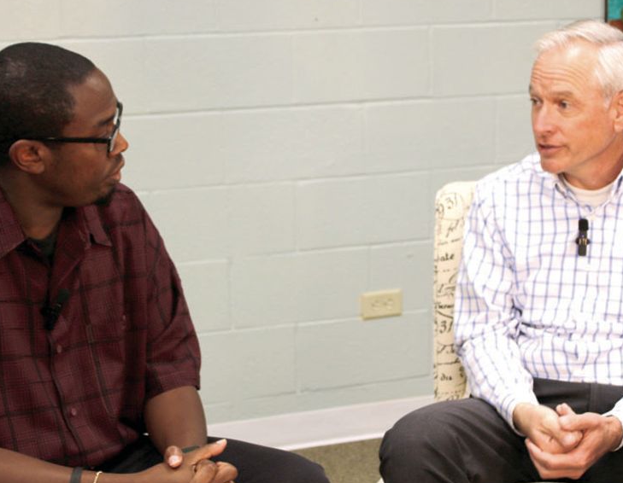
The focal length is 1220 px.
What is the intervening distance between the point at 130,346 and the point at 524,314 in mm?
803

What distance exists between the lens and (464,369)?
2.55 meters

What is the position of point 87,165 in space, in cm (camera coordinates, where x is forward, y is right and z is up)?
(209, -38, 13)

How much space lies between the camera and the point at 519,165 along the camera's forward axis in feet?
8.37

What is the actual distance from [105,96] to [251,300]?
1534 millimetres

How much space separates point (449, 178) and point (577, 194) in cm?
122

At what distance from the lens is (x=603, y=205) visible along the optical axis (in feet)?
7.99

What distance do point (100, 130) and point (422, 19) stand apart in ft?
5.52

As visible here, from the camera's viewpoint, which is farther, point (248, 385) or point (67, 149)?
point (248, 385)

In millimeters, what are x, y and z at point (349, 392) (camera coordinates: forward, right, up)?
(3717, 117, -458)

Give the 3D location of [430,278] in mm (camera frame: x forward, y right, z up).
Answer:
(3734, 363, -114)

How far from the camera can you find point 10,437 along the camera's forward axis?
6.76 feet

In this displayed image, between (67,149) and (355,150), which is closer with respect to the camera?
(67,149)

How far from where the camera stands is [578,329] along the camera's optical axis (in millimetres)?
2427

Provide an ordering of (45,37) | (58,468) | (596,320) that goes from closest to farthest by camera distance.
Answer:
(58,468)
(596,320)
(45,37)

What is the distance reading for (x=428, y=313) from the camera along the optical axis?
376cm

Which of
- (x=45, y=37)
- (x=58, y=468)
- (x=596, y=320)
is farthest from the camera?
(x=45, y=37)

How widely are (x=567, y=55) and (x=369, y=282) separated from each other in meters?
1.38

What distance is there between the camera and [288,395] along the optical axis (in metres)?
3.66

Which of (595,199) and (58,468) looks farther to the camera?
(595,199)

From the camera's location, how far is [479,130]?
145 inches

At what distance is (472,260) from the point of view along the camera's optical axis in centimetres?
248

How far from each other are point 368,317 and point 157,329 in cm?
149
